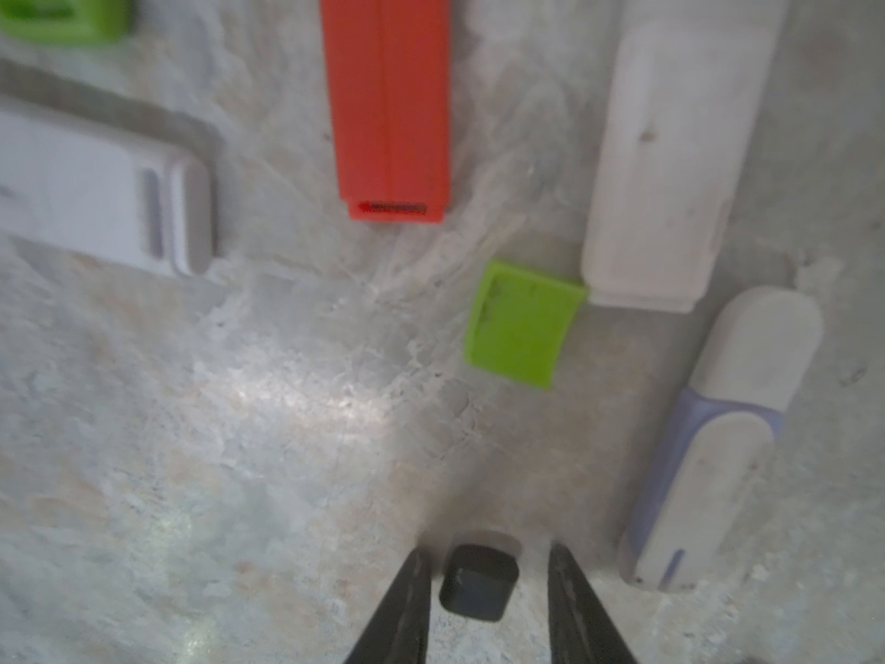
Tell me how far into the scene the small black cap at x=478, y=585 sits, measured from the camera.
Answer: about 9 cm
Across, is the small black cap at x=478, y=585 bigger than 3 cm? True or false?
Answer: false
